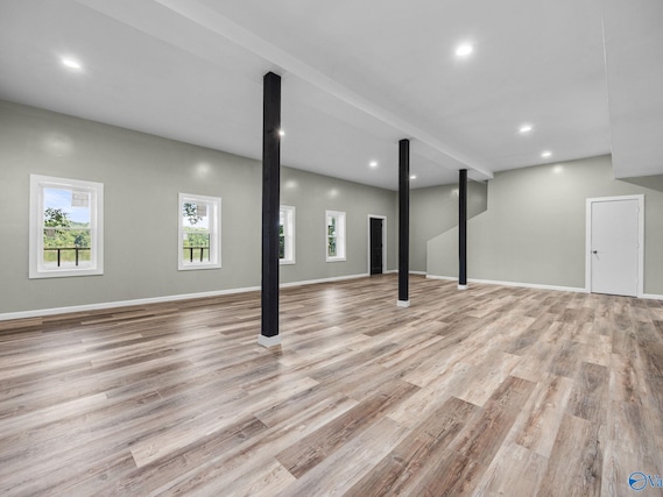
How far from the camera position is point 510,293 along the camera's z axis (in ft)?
22.0

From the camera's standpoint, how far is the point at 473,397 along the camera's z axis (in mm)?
2186

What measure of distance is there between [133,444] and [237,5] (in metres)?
3.29

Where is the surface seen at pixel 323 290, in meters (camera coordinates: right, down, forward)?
(-0.20, 1.03, 7.25)

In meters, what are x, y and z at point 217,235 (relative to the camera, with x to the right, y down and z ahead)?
(-2.49, -0.28, 6.45)

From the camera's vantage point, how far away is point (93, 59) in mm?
3245

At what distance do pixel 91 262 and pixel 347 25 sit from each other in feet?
17.3

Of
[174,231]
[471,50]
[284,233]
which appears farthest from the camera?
[284,233]

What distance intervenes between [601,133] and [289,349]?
21.4 ft

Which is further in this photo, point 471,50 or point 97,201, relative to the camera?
point 97,201

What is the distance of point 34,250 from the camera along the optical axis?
437 centimetres

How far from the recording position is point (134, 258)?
209 inches

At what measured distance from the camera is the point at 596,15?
8.40 feet

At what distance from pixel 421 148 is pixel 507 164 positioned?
129 inches

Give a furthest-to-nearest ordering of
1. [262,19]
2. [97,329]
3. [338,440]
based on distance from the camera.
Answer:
[97,329], [262,19], [338,440]

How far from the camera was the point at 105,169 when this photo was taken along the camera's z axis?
16.4ft

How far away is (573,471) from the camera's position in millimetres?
1478

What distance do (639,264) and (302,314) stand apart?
7157 millimetres

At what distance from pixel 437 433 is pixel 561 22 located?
3622mm

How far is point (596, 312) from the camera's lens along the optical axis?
4989mm

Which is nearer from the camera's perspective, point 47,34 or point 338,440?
point 338,440

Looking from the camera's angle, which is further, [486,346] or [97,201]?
[97,201]

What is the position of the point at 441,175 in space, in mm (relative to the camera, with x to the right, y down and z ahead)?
(3197, -2141, 8771)
